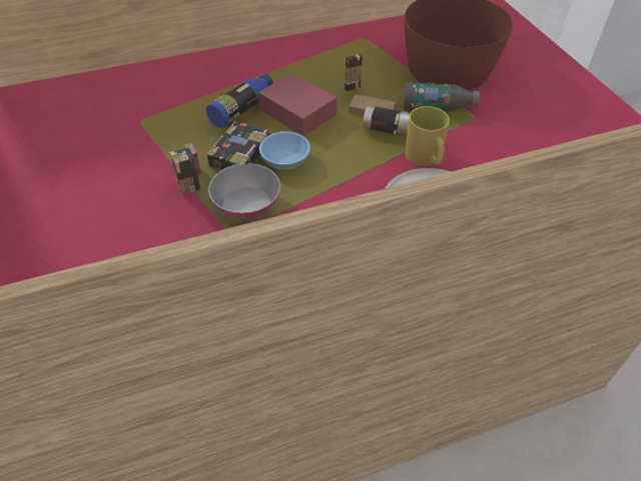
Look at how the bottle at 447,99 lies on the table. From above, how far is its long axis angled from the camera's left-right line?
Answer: 4 degrees.
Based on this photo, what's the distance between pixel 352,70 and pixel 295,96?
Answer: 14.7 cm.
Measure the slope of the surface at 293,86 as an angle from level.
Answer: 0 degrees.
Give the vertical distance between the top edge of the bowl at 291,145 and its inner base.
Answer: 2.8 cm.
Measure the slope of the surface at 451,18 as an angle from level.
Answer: 79 degrees.
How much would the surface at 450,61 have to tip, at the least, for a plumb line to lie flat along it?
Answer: 9 degrees.
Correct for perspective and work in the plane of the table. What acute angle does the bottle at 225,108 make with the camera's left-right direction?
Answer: 53 degrees.
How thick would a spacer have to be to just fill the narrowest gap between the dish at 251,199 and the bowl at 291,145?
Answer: 3.1 cm.
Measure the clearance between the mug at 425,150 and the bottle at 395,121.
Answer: 0.6 cm.
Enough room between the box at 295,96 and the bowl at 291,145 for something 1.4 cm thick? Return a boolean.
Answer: True
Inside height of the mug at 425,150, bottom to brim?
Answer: 8.1 cm.
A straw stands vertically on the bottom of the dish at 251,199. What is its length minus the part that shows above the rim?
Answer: 4.2 cm.
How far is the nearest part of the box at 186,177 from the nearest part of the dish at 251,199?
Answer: 3.5 cm.
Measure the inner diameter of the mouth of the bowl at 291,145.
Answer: 8.9 cm.
